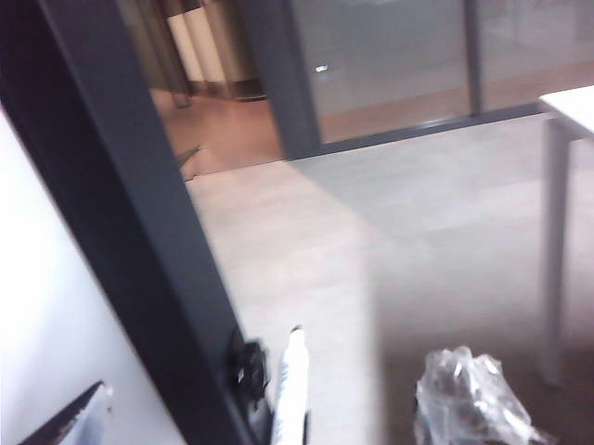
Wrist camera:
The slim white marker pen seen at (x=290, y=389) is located 13.5 centimeters from the end effector's fingertips.
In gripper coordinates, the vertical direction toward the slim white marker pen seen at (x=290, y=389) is down.
